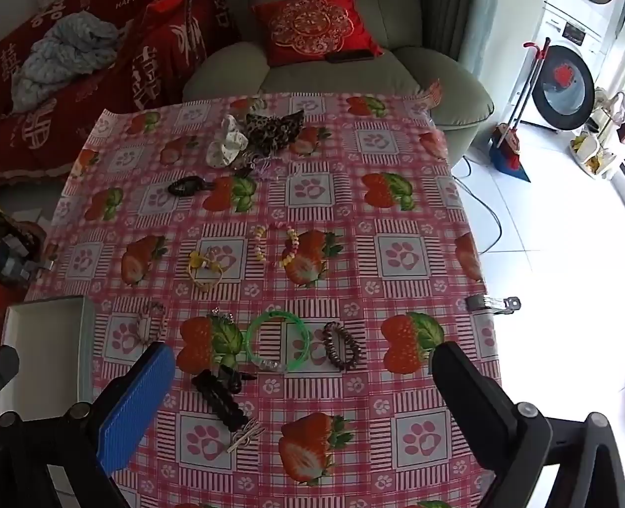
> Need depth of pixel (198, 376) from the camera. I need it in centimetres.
Around 32.2 centimetres.
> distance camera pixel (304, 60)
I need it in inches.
Its depth is about 35.8 inches.
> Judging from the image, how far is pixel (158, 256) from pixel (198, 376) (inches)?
Around 7.7 inches.
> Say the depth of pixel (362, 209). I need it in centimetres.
I'd estimate 45.4 centimetres.
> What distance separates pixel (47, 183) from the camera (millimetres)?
Depth: 1153 millimetres.
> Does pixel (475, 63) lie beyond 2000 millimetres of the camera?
no
